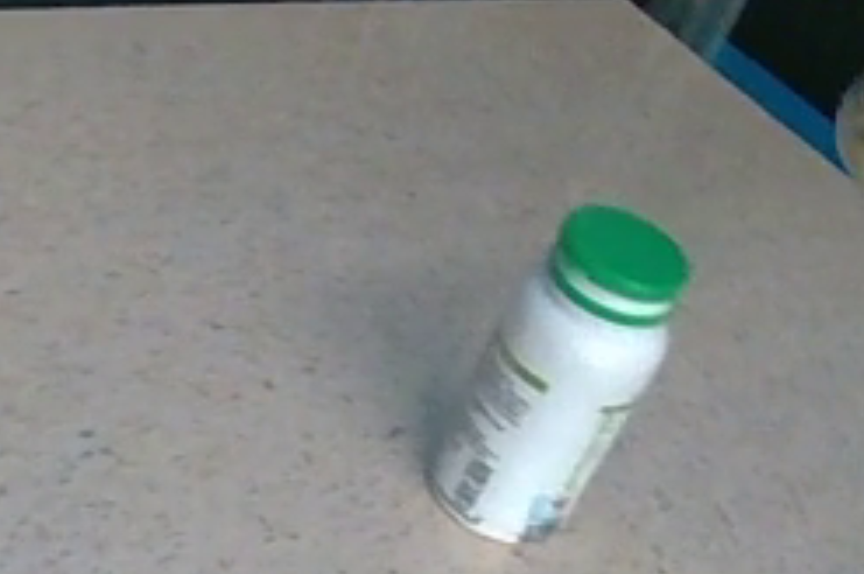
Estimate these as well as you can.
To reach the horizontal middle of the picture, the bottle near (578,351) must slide left.
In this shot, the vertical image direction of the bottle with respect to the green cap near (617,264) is down.
